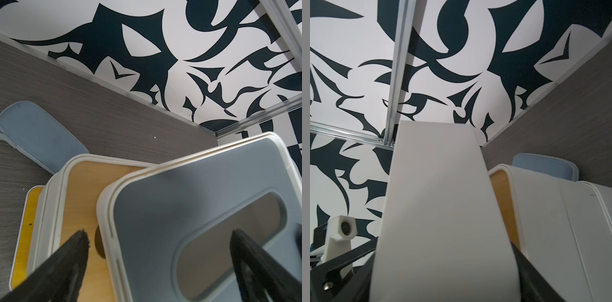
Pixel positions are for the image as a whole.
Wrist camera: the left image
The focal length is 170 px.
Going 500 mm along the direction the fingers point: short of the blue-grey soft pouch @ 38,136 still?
no
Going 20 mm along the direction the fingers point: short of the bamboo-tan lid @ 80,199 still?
yes
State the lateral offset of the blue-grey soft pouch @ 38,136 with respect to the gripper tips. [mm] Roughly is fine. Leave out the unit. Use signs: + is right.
-231
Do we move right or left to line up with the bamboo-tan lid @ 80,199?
left
